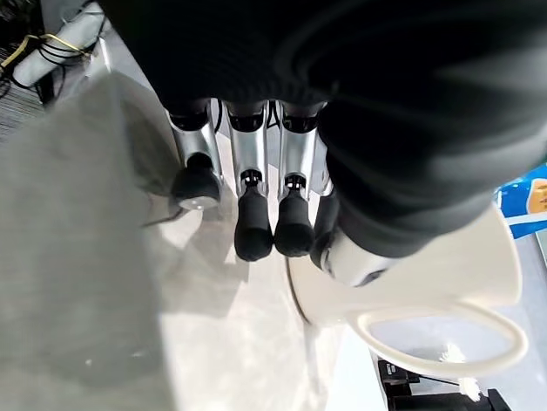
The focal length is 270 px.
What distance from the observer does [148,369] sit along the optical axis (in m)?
0.139

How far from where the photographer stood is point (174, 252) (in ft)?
0.501

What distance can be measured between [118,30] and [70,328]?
0.390ft

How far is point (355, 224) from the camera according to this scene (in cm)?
8.3

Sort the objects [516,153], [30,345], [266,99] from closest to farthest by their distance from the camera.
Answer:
[516,153] → [266,99] → [30,345]

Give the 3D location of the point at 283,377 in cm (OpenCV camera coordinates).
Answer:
(0.8, 13.3, 20.5)

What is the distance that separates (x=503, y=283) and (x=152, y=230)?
222 millimetres

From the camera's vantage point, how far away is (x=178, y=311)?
0.156 m

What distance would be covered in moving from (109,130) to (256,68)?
0.367ft

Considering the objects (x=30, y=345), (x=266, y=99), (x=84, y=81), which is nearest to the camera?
(x=266, y=99)

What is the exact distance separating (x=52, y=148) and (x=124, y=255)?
6.3 centimetres

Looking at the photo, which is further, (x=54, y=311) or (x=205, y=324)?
(x=205, y=324)

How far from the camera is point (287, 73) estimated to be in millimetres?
65

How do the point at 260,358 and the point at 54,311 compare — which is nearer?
the point at 54,311

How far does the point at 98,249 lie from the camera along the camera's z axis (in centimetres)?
13.4

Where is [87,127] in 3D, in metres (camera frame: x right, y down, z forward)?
(-0.094, -0.039, 0.143)

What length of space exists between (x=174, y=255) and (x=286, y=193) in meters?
0.071

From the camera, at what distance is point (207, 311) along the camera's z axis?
16.4 cm

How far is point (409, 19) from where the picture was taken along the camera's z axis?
4.5 cm

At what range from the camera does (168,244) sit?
0.151m

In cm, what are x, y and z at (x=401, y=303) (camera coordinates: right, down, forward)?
(9.7, 7.4, 20.2)

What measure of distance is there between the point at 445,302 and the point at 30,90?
1127mm
